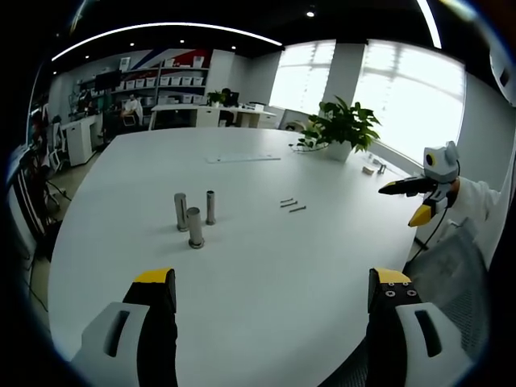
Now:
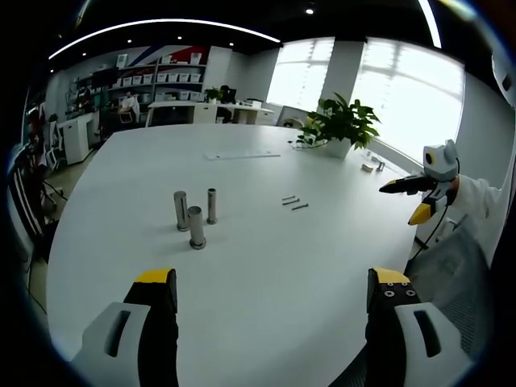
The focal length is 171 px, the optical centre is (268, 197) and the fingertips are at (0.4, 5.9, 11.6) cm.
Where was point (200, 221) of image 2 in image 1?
[198, 222]
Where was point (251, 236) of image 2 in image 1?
[249, 237]
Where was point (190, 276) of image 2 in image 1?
[189, 275]
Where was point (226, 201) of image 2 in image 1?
[225, 203]
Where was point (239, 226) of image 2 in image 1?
[237, 227]
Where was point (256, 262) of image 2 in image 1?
[253, 262]
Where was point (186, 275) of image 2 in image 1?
[185, 274]
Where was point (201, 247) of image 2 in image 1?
[199, 247]
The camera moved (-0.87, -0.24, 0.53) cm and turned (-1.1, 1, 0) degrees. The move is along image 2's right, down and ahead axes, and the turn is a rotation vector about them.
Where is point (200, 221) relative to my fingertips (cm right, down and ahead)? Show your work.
In image 1: (198, 222)
Lens distortion: small
Without the rotation = (198, 222) rotated by (1.1, -1, 0) degrees = (195, 219)
Parallax in x = 195 - 200 = -5 px, too small to triangulate
Estimated depth ~ 21.2 cm
Right of the camera ~ -9.1 cm
Down from the camera ~ 3.3 cm
Offset = (right, down, depth) - fingertips = (-9.1, 3.3, 21.2) - (0.4, 5.9, 11.6) = (-9.5, -2.6, 9.6) cm
Between the fingers? no
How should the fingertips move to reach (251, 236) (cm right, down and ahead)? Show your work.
In image 1: (249, 237)
Lens distortion: small
Without the rotation = (249, 237) rotated by (1.1, -1, 0) degrees = (246, 234)
Parallax in x = 246 - 251 = -5 px, too small to triangulate
Estimated depth ~ 27.8 cm
Right of the camera ~ -2.8 cm
Down from the camera ~ 6.5 cm
Offset = (right, down, depth) - fingertips = (-2.8, 6.5, 27.8) - (0.4, 5.9, 11.6) = (-3.2, 0.6, 16.2) cm
Between the fingers? no
